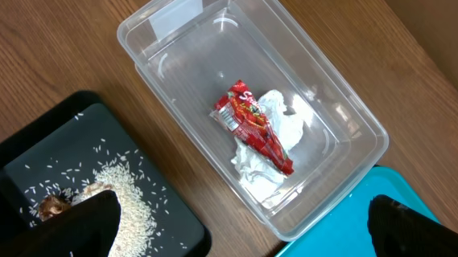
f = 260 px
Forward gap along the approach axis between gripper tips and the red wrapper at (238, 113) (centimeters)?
23.2

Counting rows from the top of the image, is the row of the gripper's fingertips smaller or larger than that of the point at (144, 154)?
Larger

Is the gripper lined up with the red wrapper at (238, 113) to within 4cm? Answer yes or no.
No

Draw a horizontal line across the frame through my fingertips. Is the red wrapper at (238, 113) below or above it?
Above

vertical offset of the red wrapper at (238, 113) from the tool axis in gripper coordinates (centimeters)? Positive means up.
-7.7

